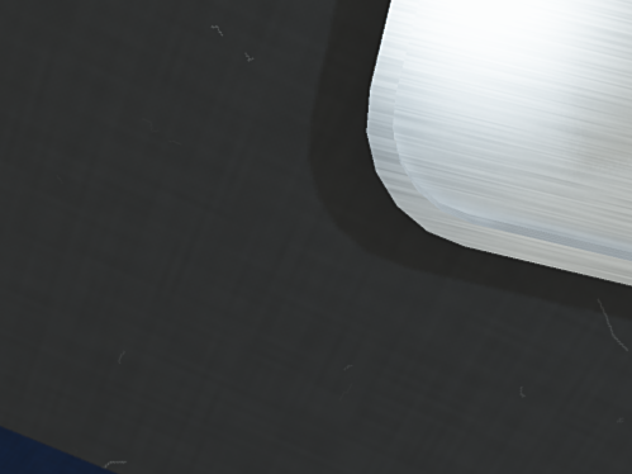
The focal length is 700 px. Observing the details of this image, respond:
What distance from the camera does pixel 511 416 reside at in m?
0.212

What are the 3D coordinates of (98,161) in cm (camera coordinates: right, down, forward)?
(-6.1, -2.1, 19.7)

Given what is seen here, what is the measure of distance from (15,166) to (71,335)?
2.10 inches

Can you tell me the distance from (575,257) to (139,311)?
0.411 feet

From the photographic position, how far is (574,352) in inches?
8.03

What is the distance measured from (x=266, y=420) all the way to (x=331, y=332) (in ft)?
0.121

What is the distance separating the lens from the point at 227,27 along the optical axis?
18.3 cm

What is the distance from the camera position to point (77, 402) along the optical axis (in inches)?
8.79

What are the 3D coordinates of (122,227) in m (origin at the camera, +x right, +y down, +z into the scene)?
(-0.056, -0.003, 0.203)

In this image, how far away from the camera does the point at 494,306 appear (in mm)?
201

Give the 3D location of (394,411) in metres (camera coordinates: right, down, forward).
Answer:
(0.024, 0.054, 0.215)

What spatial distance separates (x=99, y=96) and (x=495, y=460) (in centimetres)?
16.0

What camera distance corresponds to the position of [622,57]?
0.174 meters

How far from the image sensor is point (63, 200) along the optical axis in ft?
0.663

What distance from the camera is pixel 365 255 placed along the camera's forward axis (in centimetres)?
20.0

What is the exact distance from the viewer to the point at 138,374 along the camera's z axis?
0.218 meters

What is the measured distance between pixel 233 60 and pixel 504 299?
0.101 m
